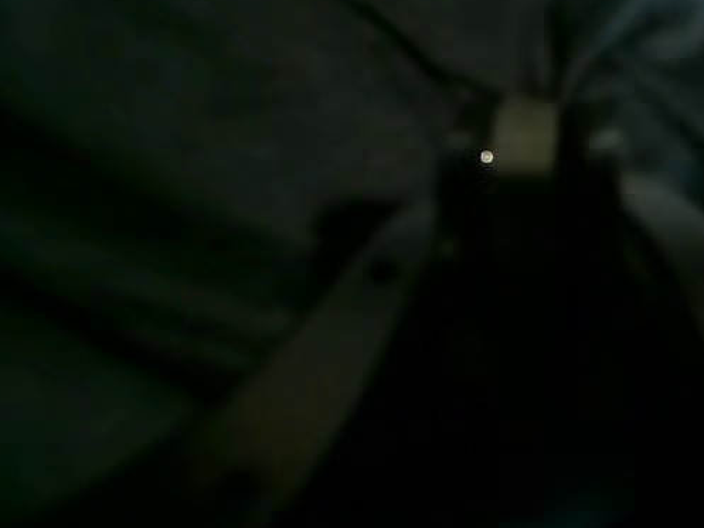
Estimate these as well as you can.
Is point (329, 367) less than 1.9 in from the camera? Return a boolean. false
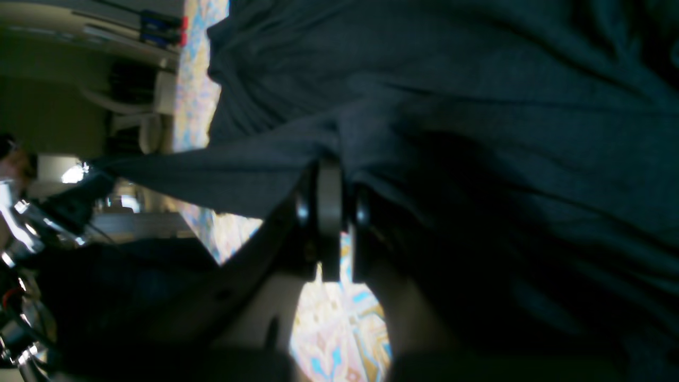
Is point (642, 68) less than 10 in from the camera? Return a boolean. true
